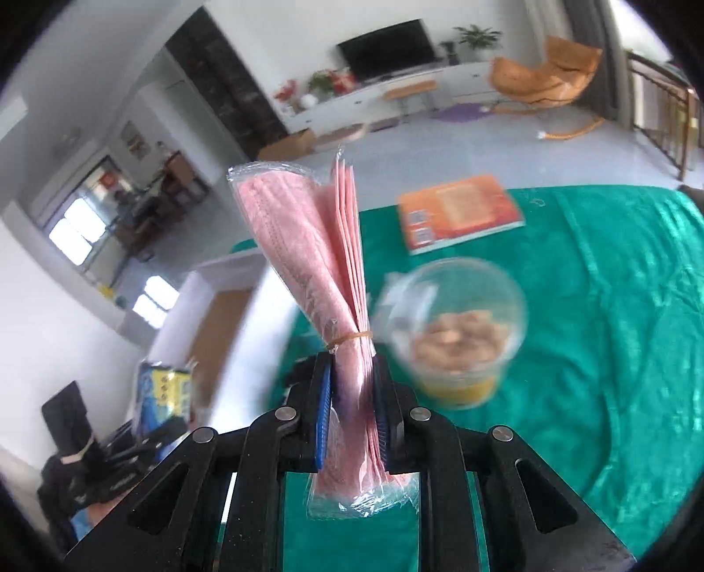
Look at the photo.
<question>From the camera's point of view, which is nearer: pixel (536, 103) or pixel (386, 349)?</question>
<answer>pixel (386, 349)</answer>
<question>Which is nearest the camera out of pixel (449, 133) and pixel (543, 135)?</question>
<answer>pixel (543, 135)</answer>
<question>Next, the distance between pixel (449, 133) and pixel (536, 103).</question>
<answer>~2.5 feet</answer>
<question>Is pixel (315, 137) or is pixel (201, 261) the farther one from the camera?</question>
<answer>pixel (315, 137)</answer>
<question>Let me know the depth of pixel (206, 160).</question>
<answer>~11.5 feet</answer>
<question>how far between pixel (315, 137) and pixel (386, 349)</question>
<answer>~9.5 feet</answer>
